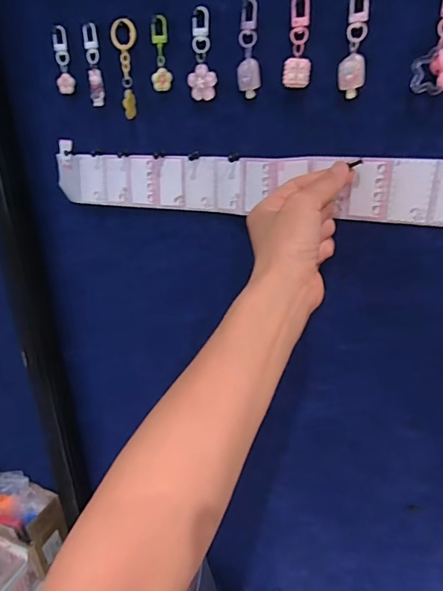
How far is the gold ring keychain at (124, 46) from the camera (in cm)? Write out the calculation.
Edge pixels: (126, 17), (126, 118)
True size ≈ 9.3 cm
Size in pixels = 118 - 17 = 101 px
Focal length ≈ 450 px
Distance = focal length × true size / size in pixels = 450 × 9.3 / 101 = 41.4 cm
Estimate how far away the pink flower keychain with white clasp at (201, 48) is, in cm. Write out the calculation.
Edge pixels: (202, 5), (202, 101)
True size ≈ 8.2 cm
Size in pixels = 101 - 5 = 96 px
Distance = focal length × true size / size in pixels = 450 × 8.2 / 96 = 38.4 cm
